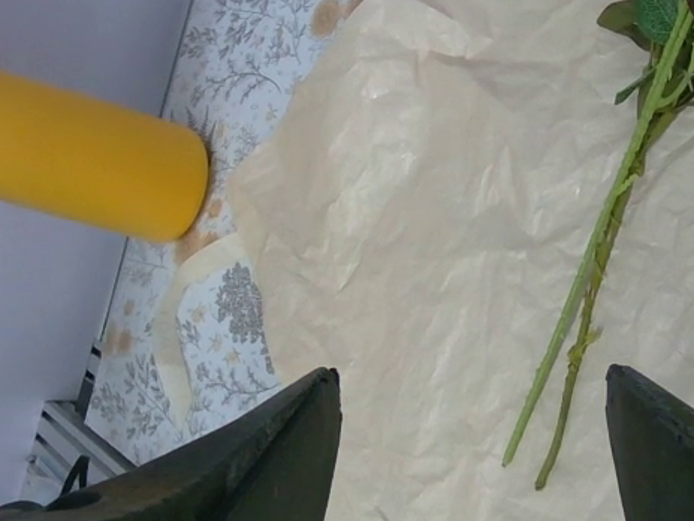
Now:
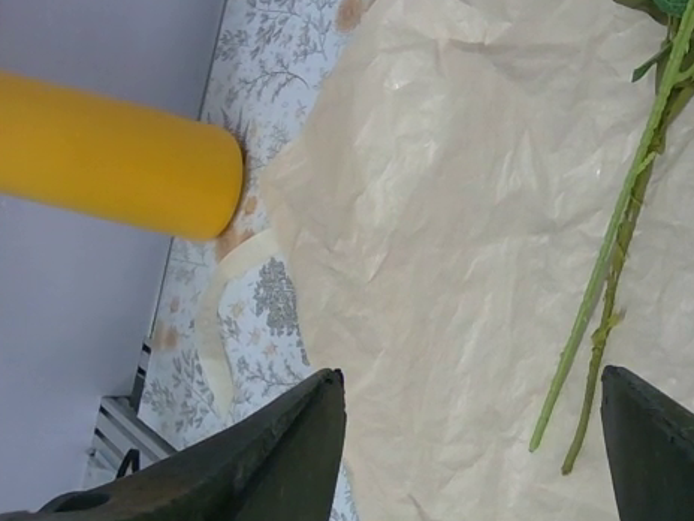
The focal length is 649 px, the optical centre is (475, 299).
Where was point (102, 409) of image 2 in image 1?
[44, 414]
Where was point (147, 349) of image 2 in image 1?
[97, 353]
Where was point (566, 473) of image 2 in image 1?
[539, 488]
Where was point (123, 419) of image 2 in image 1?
[68, 425]
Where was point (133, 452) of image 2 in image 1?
[83, 459]
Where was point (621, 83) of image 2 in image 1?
[602, 104]
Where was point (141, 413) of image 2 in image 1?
[88, 419]
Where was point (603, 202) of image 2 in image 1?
[582, 221]
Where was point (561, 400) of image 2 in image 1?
[536, 415]
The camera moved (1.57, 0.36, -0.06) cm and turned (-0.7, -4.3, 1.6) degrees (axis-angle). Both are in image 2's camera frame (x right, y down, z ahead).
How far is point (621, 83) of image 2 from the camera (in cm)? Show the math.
Match in image 1: (602, 104)
Lens distortion: small
With the camera's turn undone = (602, 104) rotated by (0.7, 4.3, -1.6) degrees = (648, 88)
Disparity in x = 648 - 621 = 27 px
Pixels from centre = 648 - 475 = 173 px
Depth = (focal length * move right - pixels from centre * move ahead) / disparity = (649 * 1.57 - 173 * (-0.06)) / 27 = (1018.93 - (-10.38)) / 27 = 1029.31 / 27 = 38.1 cm
